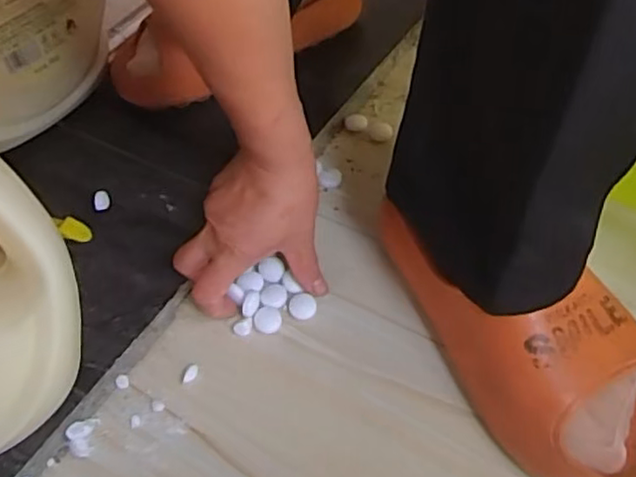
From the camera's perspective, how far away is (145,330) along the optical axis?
0.47m

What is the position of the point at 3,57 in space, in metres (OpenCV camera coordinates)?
(-0.260, -0.149, 0.540)

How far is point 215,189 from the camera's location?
17.50 inches

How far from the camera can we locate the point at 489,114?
323 millimetres

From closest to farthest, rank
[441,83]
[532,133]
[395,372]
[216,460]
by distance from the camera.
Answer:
[532,133]
[441,83]
[216,460]
[395,372]

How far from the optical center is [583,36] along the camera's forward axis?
0.25m

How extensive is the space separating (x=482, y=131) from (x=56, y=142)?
0.43 m

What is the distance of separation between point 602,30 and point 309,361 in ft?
0.98

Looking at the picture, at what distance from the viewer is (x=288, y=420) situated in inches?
17.31

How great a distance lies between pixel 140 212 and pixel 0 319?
204 millimetres

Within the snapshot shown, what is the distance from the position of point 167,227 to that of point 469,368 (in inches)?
10.42

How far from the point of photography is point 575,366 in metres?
0.37

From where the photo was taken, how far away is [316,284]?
477 mm

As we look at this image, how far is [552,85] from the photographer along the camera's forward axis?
0.897ft

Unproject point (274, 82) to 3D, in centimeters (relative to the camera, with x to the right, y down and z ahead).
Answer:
(-2.3, -8.4, 35.1)

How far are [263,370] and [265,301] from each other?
0.163ft

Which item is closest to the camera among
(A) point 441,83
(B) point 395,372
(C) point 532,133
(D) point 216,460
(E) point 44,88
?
(C) point 532,133

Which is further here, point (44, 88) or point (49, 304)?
point (44, 88)

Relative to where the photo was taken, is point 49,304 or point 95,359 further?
point 95,359

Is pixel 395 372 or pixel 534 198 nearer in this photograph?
pixel 534 198

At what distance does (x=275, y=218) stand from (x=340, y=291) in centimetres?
9.3

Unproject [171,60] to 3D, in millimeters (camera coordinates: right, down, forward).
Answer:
(-134, -163, 599)

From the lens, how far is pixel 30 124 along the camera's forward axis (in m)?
0.59
